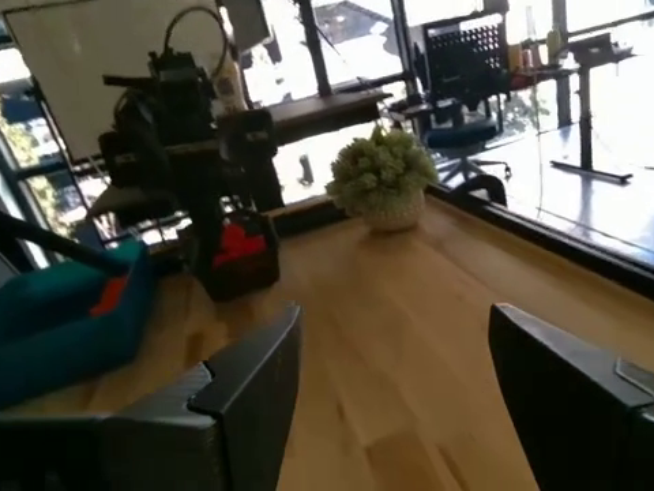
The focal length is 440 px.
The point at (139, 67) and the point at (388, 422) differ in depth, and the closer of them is the point at (388, 422).
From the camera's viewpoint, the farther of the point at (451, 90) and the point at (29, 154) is the point at (29, 154).
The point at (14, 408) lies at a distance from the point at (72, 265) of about 0.26 m.
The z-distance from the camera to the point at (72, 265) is 0.67 m.
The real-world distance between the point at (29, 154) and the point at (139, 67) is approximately 1.11 m.
